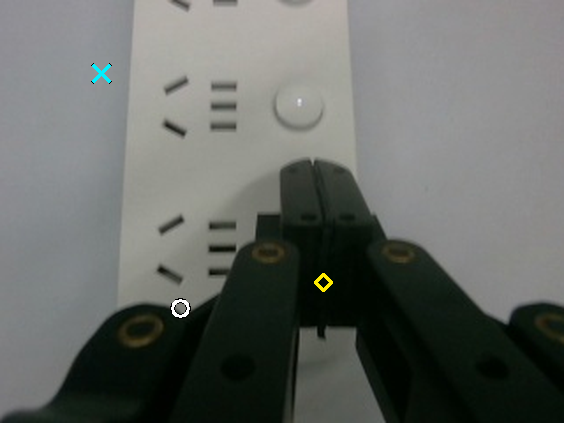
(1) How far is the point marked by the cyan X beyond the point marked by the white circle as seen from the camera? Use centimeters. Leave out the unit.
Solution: 4.1
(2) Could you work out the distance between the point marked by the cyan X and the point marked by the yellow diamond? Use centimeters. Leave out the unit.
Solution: 12.4
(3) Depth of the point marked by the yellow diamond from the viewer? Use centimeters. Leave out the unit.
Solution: 8.3
